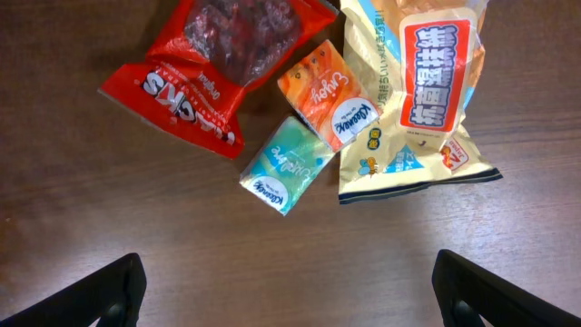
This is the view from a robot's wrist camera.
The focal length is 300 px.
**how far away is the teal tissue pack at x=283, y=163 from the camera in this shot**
24.9 centimeters

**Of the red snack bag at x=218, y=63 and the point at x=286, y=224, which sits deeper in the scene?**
The point at x=286, y=224

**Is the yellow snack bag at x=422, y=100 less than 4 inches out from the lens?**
No

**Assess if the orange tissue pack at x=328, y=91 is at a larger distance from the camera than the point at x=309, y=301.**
No

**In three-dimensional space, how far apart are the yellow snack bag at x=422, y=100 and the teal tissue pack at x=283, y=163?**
12.6 centimeters

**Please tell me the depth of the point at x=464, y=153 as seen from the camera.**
24.8 centimeters

